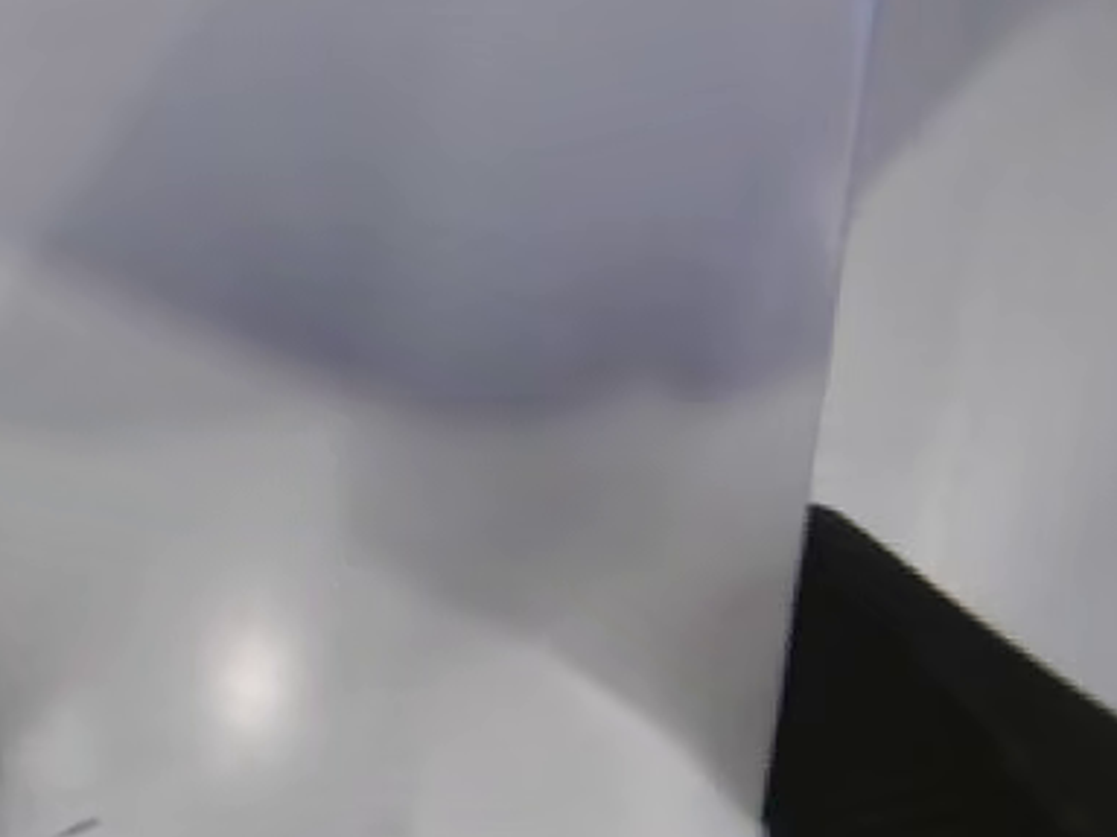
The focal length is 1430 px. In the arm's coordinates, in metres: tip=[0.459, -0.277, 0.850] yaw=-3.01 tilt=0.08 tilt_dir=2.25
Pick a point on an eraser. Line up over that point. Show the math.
Eraser: pixel (383, 322)
Going straight down, the gripper lands at: (346, 597)
Offset right in the image ≈ 0.002 m
Offset up in the image ≈ 0.032 m
Image right, in the arm's axes = (cos(yaw), sin(yaw)) = (cos(-3.01), sin(-3.01)) = (-0.991, -0.131)
Image up, in the arm's axes = (-sin(yaw), cos(yaw)) = (0.131, -0.991)
Move = offset right × image right + offset up × image up = 0.002 × (-0.991, -0.131) + 0.032 × (0.131, -0.991) = (0.002, -0.032) m
New position = tip + move = (0.459, -0.277) + (0.002, -0.032) = (0.461, -0.309) m
Length of the move = √(0.002² + (-0.032)²) = 0.032 m
Lined up before the move (within 0.02 m)? 0.032 ≥ 0.02, so no
